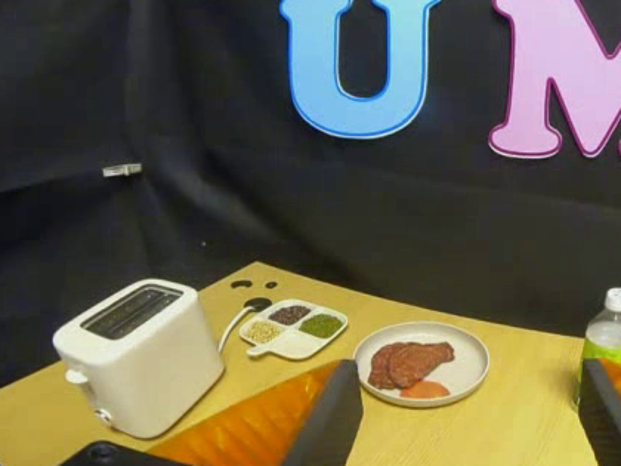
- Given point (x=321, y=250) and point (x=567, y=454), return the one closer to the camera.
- point (x=567, y=454)
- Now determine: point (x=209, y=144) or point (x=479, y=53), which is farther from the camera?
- point (x=209, y=144)
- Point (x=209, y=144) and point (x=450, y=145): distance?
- 60.6 cm
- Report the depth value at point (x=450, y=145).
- 74.8 cm
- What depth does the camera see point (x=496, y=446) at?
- 50.5 cm
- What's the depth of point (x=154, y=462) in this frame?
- 9.2 cm
